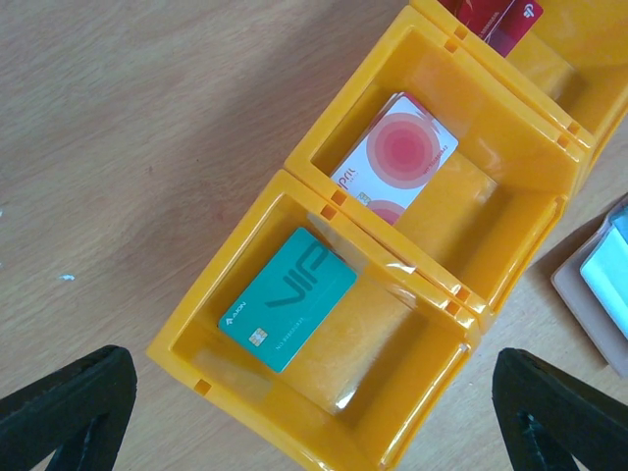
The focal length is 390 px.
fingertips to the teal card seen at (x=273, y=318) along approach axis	135 mm
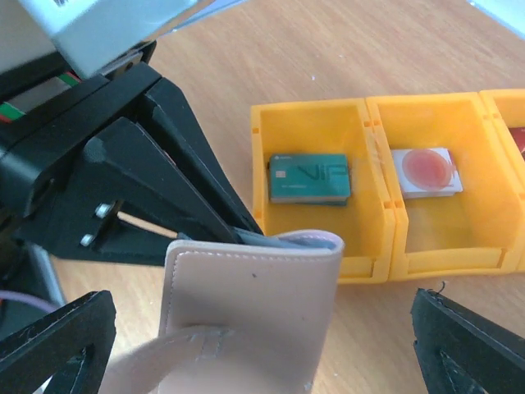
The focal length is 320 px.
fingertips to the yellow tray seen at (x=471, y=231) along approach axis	219 mm
